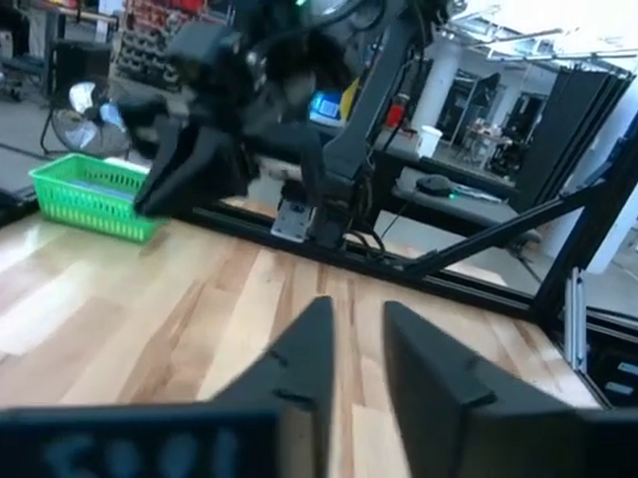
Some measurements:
Pixel (356,178) — depth? Answer in a sentence.
Answer:
The depth at pixel (356,178) is 584 millimetres.
Pixel (497,295) — depth? Answer in a sentence.
Answer:
The depth at pixel (497,295) is 672 millimetres.
Pixel (29,456) — depth? Answer in a sentence.
Answer:
The depth at pixel (29,456) is 36 millimetres.
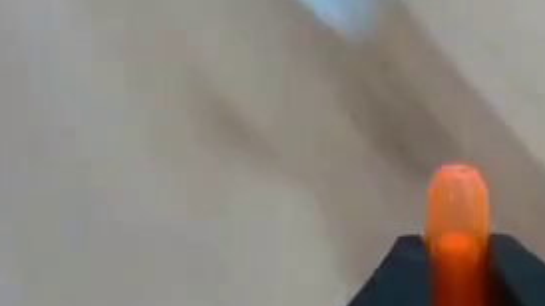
Pixel (140,22) — depth? Answer in a sentence.
Answer:
The depth at pixel (140,22) is 209 millimetres.
Pixel (392,289) — depth? Answer in a sentence.
Answer:
The depth at pixel (392,289) is 81 millimetres.
Pixel (506,16) — depth? Answer in a sentence.
Answer:
The depth at pixel (506,16) is 168 millimetres.
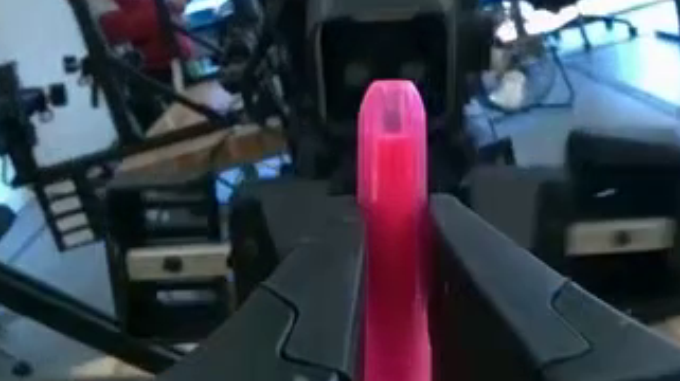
Pixel (515,5) — depth? Answer in a sentence.
Answer:
The depth at pixel (515,5) is 3993 millimetres.
Pixel (611,15) — depth? Answer in a sentence.
Answer:
The depth at pixel (611,15) is 4232 millimetres.
Pixel (267,214) — depth? Answer in a sentence.
Answer:
The depth at pixel (267,214) is 194 millimetres.
